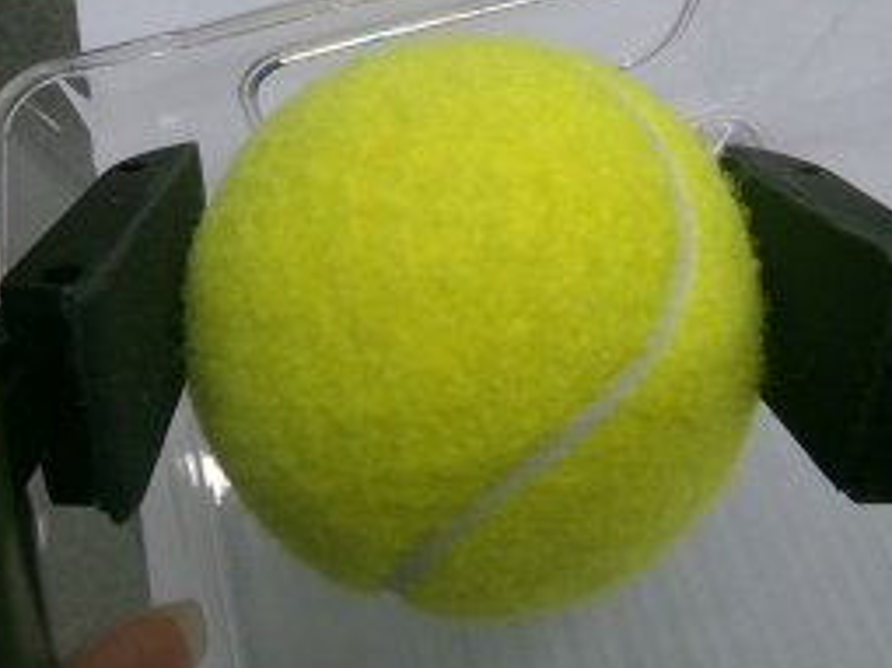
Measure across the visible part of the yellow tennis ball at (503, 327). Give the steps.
Physical size ~ 6.9 cm
Edge pixels: (187, 327), (760, 327)
Size in pixels = 760 - 187 = 573 px
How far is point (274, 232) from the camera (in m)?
0.09
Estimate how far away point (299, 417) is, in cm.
8.2
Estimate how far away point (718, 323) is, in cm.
8.4
